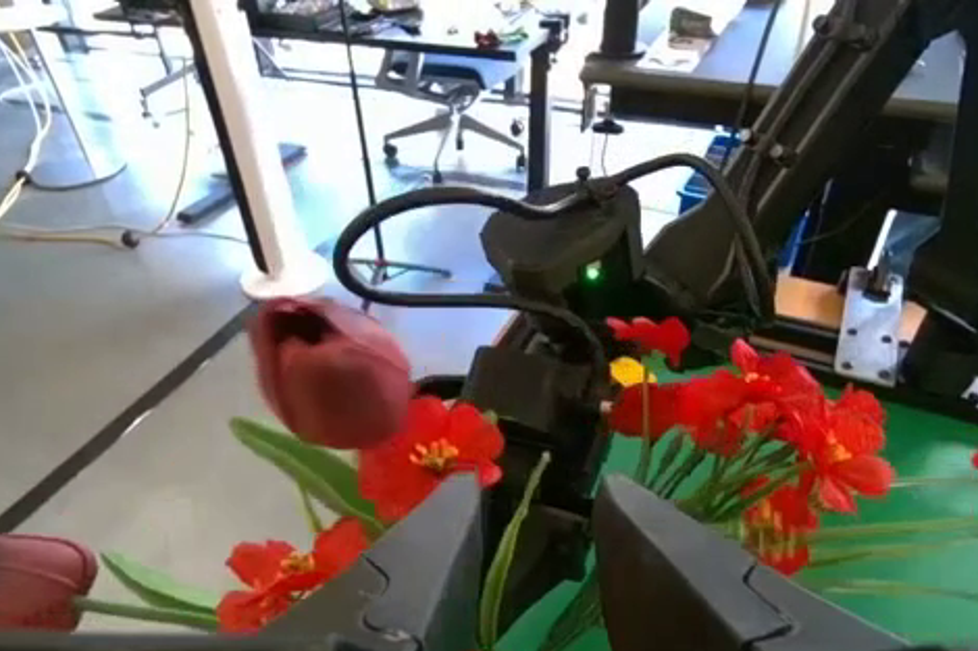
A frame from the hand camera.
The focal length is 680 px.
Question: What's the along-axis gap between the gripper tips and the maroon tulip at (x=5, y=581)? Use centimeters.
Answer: 7.3 cm.

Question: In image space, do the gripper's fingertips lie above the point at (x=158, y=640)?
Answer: Yes.

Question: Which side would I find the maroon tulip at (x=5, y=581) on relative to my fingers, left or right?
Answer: Left.

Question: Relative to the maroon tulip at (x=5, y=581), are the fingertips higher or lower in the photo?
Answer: Higher.

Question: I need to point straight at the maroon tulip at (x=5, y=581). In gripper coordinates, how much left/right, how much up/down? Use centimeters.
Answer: Left 15.5 cm, down 7.1 cm.

